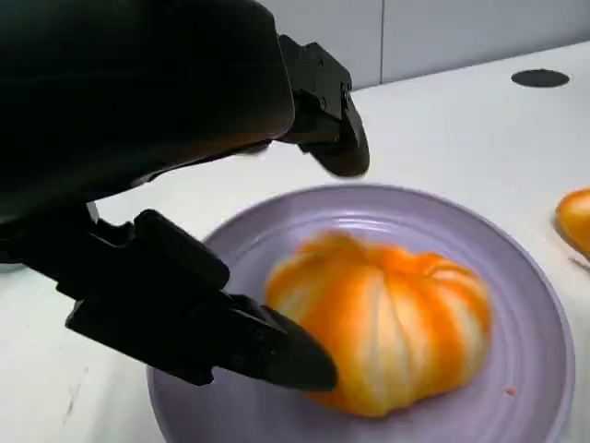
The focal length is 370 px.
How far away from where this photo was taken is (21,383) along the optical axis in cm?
20.1

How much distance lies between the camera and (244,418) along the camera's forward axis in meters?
0.16

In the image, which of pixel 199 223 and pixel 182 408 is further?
pixel 199 223

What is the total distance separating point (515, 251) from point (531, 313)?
0.03m

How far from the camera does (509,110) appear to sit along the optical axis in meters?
0.32

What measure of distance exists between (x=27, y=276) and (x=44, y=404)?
120 millimetres

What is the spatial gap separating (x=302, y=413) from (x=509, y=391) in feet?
0.28

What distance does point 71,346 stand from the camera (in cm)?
21.5

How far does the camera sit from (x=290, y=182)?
11.87 inches

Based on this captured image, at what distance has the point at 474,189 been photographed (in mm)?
254

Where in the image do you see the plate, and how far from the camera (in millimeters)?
[525,305], 163 millimeters

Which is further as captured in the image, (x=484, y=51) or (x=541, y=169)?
(x=484, y=51)

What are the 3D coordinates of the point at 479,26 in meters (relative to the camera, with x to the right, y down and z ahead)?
(0.187, -0.206, 0.374)

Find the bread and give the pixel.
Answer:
(387,323)

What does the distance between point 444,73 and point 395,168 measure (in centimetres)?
18.8

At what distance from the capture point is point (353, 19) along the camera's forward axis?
35.4cm

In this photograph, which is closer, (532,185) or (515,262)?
(515,262)

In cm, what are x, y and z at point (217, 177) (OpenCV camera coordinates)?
(-7.4, -4.1, 32.6)

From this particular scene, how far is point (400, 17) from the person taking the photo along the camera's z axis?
1.176 ft
